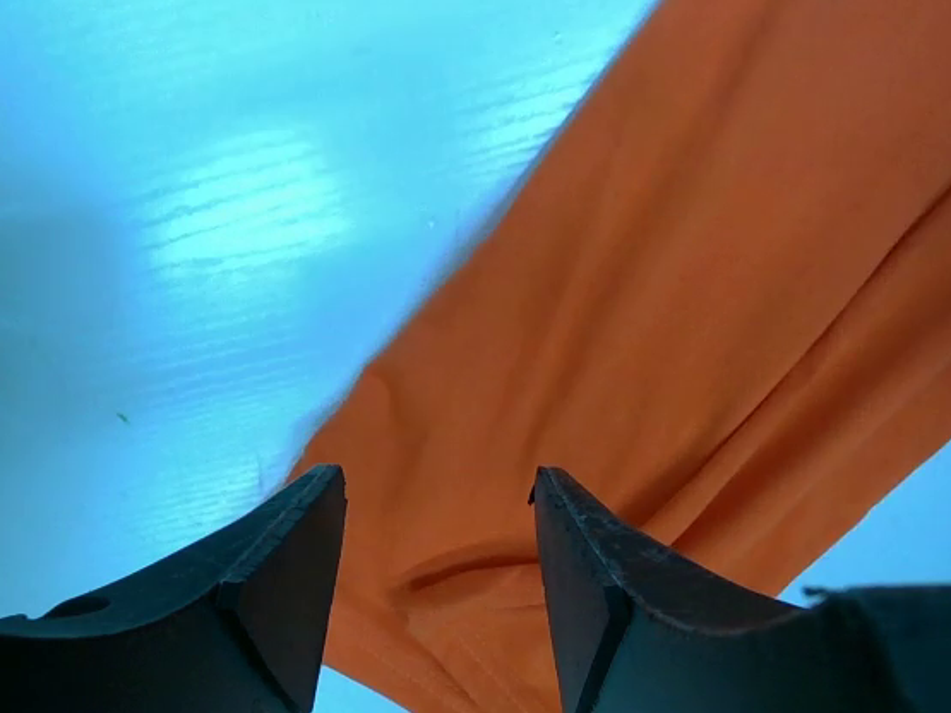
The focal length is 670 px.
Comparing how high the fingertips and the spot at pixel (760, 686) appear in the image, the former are higher.
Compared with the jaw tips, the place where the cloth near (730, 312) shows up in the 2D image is higher.
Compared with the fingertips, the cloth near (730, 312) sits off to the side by 10 cm to the right.
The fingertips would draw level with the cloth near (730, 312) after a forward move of 9 cm.
